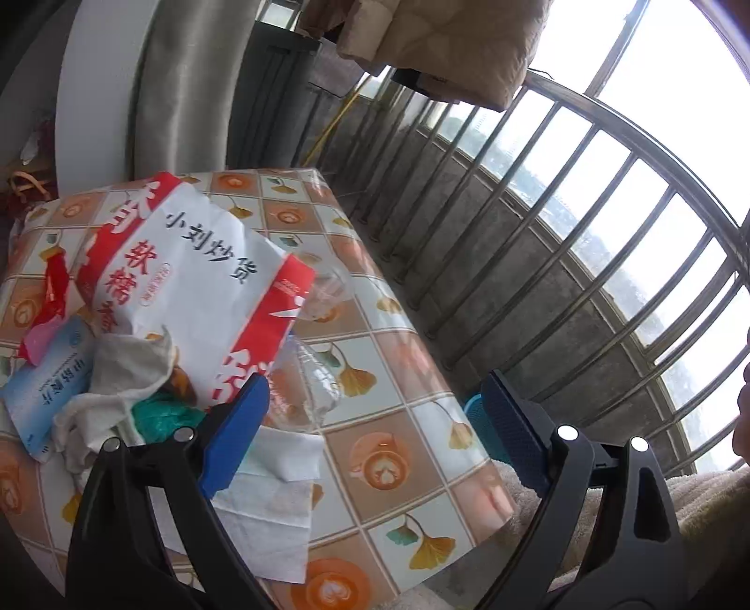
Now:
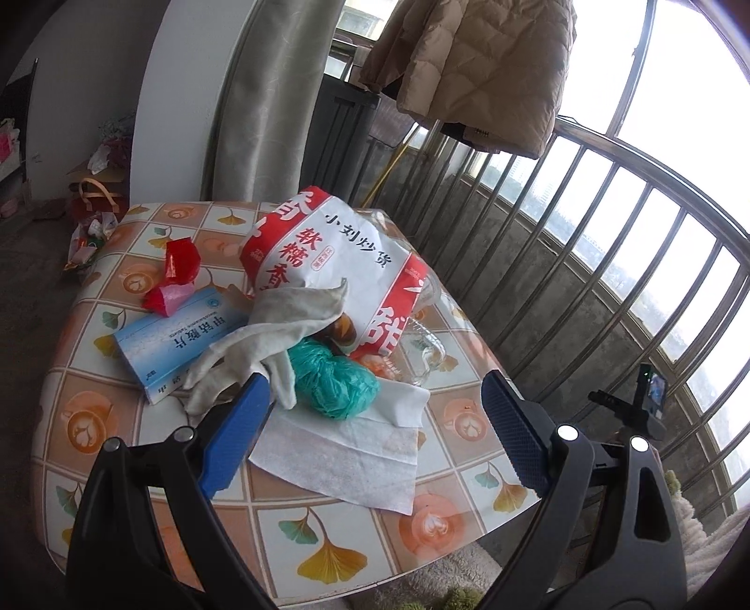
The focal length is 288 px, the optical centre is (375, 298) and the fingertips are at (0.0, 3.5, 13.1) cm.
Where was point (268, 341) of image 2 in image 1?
[95, 416]
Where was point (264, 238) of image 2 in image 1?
[91, 266]
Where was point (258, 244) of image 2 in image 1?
[86, 275]
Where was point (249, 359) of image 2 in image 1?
[84, 437]
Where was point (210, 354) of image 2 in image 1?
[57, 427]
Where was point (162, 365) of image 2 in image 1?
[37, 427]
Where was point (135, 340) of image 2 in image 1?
[15, 398]
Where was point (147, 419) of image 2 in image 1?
[45, 478]
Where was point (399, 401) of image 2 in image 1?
[285, 452]
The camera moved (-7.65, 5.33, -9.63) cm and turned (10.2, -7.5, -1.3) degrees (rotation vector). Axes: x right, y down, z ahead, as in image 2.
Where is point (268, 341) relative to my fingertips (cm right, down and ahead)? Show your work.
Match in image 1: (95, 416)
Lens distortion: too large to triangulate
Depth by eye ~ 20.0 cm
Right of the camera ~ -7.9 cm
Down from the camera ~ 3.1 cm
Offset = (right, down, depth) - fingertips = (-7.9, 3.1, 20.0) - (0.0, 3.5, 13.1) = (-7.9, -0.4, 6.9) cm
Would the fingertips close on that exact spot? no
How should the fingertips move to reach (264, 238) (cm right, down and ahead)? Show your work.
Match in image 1: (91, 266)
Lens distortion: too large to triangulate
Depth by eye ~ 24.7 cm
Right of the camera ~ -10.3 cm
Down from the camera ~ -5.5 cm
Offset = (right, down, depth) - fingertips = (-10.3, -5.5, 24.7) - (0.0, 3.5, 13.1) = (-10.3, -9.0, 11.6) cm
Would the fingertips close on that exact spot? no
